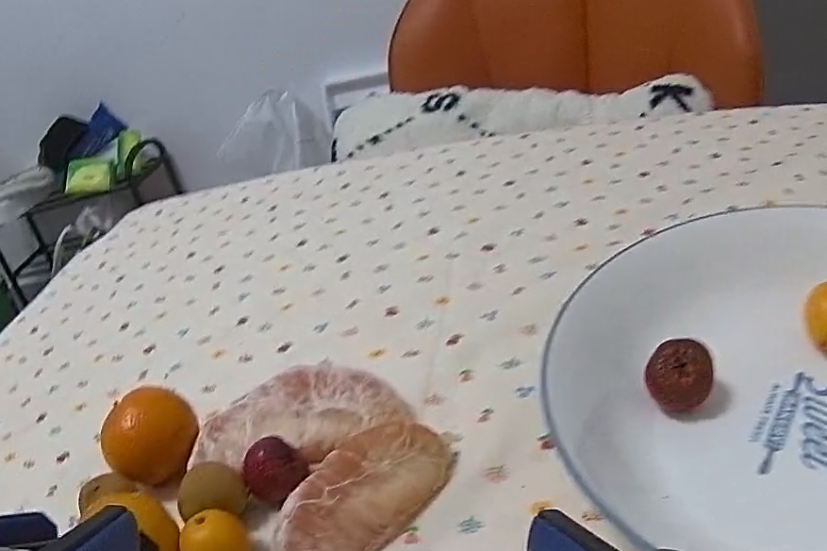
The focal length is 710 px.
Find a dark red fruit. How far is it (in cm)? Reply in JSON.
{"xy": [679, 369], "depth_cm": 22.4}
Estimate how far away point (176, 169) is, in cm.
202.2
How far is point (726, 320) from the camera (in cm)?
25.6
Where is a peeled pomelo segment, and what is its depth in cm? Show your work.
Pixel: (381, 475)
Edges: (324, 461), (397, 534)
Apparent size = √((397 − 324)² + (534 − 461)²) = 103 px
Physical size ≈ 3.6 cm
Distance from the camera = focal length × physical size / apparent size = 710 × 3.6 / 103 = 24.8 cm
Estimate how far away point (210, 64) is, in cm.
179.7
